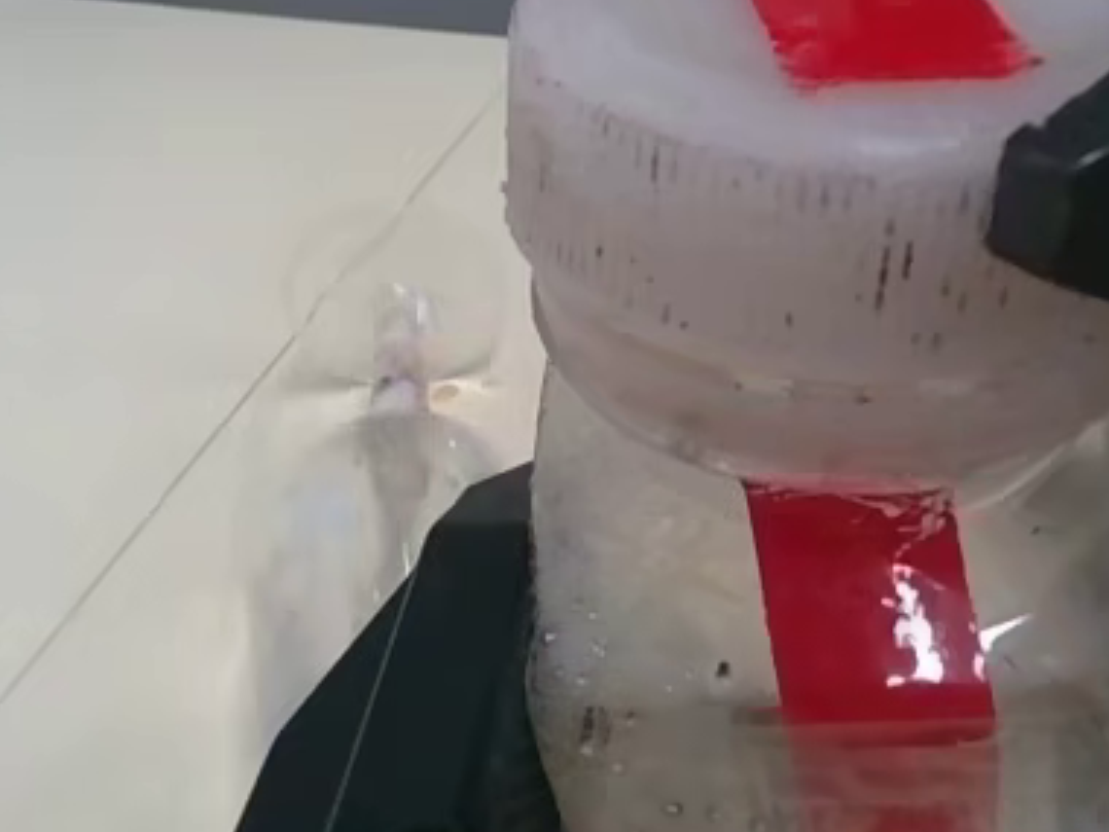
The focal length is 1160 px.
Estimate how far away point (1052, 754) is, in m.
0.06
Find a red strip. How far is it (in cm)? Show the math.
Location: (888, 707)
Edge pixels: (797, 787), (994, 763)
Apparent size = √((994 − 797)² + (787 − 763)²) = 198 px
True size ≈ 1.0 cm
Depth = focal length × true size / apparent size = 1160 × 1.0 / 198 = 5.9 cm
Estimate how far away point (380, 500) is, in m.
0.33
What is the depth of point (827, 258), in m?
0.05
